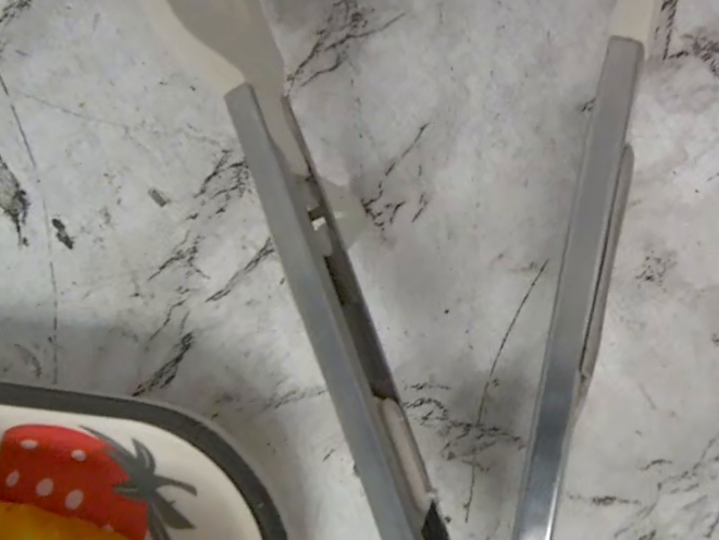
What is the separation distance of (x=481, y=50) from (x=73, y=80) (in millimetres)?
115

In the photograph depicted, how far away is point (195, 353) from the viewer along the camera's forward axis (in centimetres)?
21.6

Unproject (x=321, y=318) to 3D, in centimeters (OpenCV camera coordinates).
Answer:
(-0.7, 0.9, 16.3)

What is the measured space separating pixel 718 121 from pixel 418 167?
7.8 cm

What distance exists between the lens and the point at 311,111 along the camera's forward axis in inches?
7.95

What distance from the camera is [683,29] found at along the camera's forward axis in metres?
0.169

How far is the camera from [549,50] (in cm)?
18.0

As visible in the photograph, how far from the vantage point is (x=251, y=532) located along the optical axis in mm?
207

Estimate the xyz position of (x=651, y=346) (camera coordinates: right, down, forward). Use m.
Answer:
(0.074, 0.018, 0.175)

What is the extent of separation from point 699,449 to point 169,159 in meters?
0.160

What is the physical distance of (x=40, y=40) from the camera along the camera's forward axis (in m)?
0.227

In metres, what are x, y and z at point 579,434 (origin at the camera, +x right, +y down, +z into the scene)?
(0.057, 0.040, 0.182)

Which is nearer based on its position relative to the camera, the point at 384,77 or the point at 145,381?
the point at 384,77

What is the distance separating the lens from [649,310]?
17.5 cm

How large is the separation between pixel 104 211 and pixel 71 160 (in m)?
0.017

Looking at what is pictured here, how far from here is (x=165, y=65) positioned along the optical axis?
21.5 cm

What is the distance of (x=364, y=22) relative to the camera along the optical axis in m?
0.196

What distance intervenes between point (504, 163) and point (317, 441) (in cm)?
8.7

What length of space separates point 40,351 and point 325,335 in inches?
4.20
